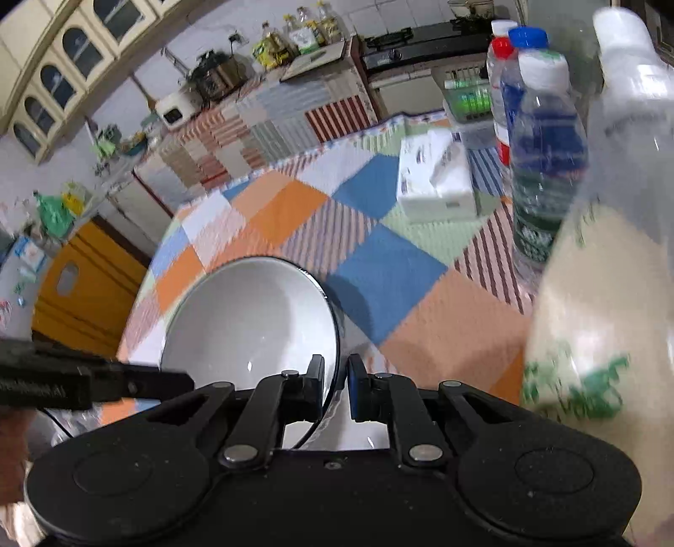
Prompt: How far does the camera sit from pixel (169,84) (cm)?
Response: The distance from the camera to pixel (169,84) comes out to 135.9 cm.

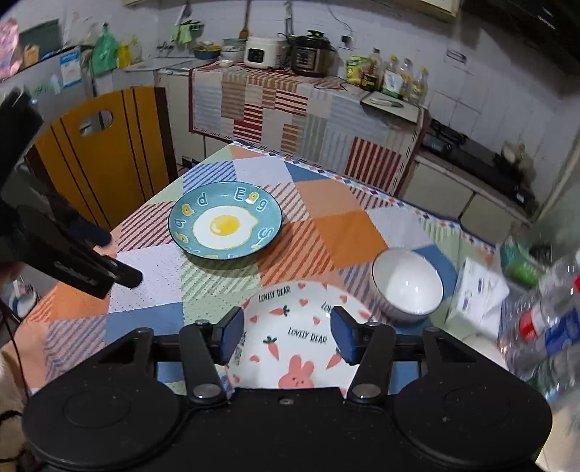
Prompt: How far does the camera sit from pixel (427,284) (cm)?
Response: The distance from the camera to pixel (427,284) comes out to 37.0 cm.

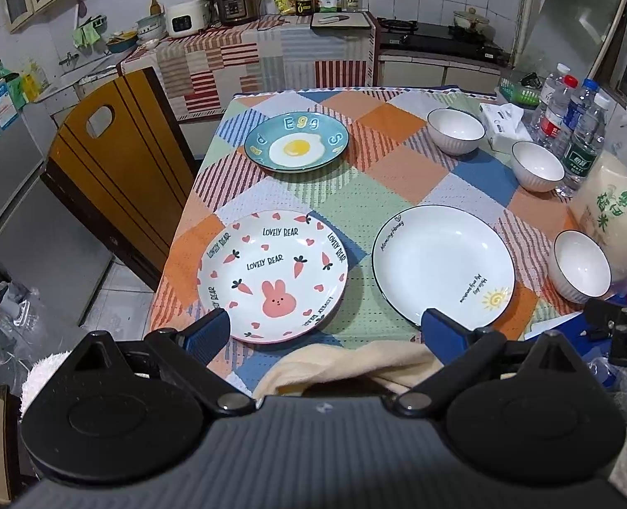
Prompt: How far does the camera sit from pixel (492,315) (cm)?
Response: The distance from the camera to pixel (492,315) comes out to 32.7 cm.

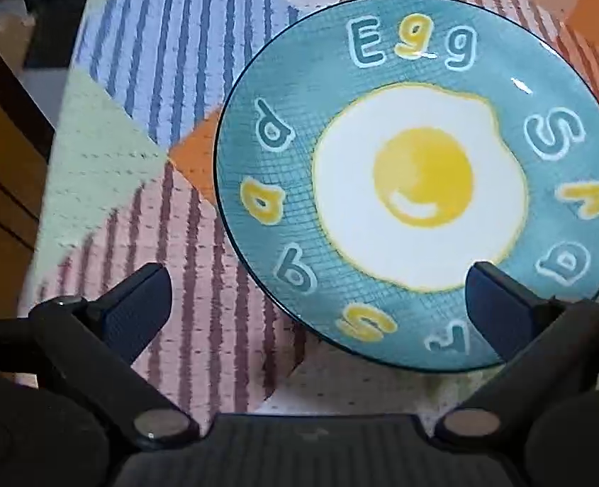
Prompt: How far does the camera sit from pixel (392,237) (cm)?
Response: The distance from the camera to pixel (392,237) comes out to 23.9 cm.

